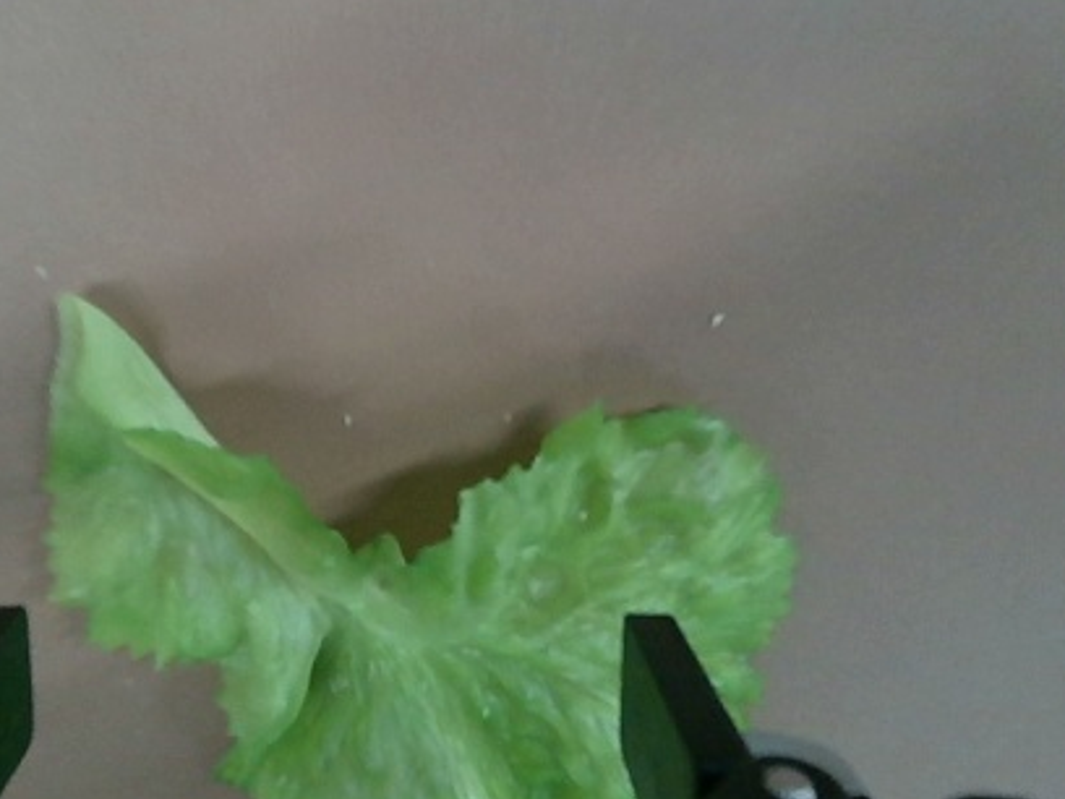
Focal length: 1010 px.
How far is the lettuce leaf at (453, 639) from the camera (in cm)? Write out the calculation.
Actual span ~ 14.9 cm
Edge pixels: (52, 567), (756, 695)
Span in the image = sqrt((756 - 52)**2 + (695 - 567)**2) = 716 px
Depth = focal length * actual span / span in the image = 1010 * 14.9 / 716 = 21.0 cm
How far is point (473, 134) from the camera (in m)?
0.188
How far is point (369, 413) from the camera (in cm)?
19.7
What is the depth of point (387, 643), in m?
0.193
